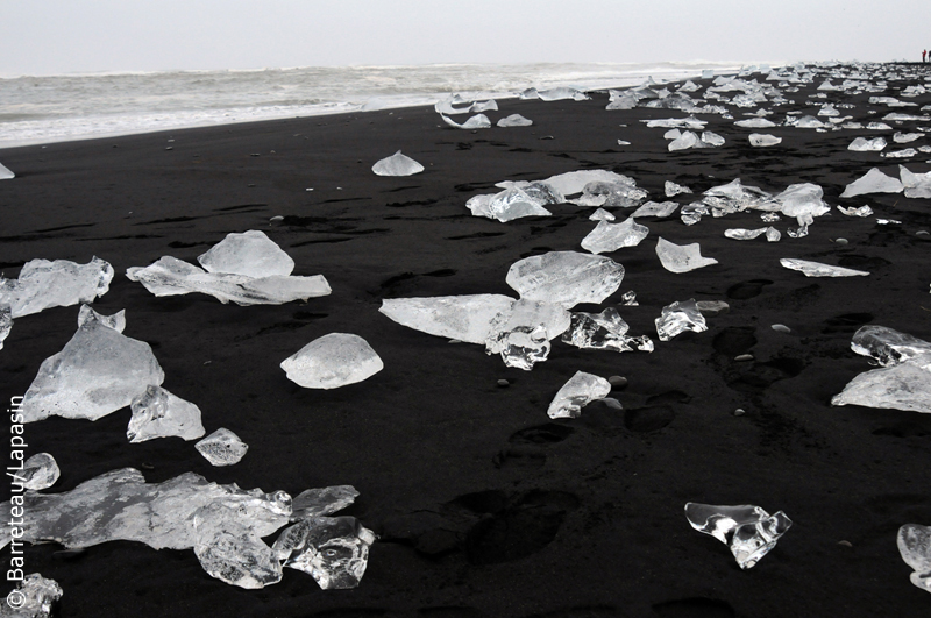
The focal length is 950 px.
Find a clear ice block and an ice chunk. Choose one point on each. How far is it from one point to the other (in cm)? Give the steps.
Clear ice block: pixel (740, 528), depth ≈ 304.5 cm
Ice chunk: pixel (92, 374), depth ≈ 402.2 cm
Difference in the image plane ≈ 249.9 cm
Depth difference = 402.2 - 304.5 = 97.7 cm
Straight-line distance = √(difference in the image plane² + depth difference²) = √(249.9² + 97.7²) = 268.3 cm
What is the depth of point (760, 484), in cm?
333.1
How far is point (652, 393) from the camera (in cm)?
397.3
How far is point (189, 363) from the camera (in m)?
4.42
